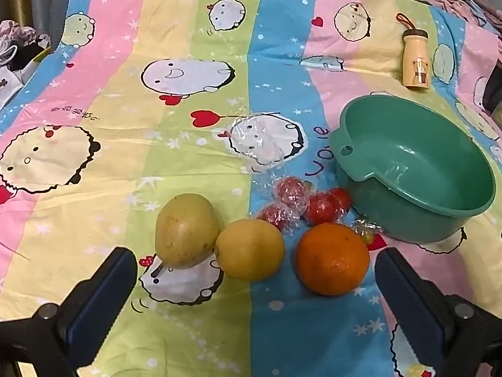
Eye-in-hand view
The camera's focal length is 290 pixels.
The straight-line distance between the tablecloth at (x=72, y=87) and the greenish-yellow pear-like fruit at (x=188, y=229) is 0.379 meters.
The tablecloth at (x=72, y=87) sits 0.404 meters from the camera.
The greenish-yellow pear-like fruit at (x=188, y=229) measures 0.054 meters across.
